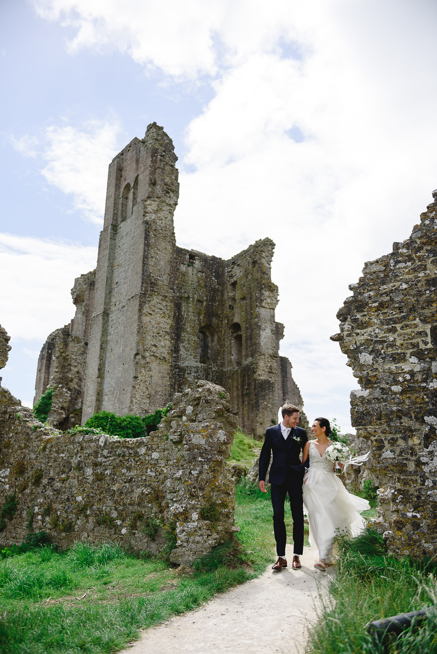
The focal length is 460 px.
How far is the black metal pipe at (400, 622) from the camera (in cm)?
268.2
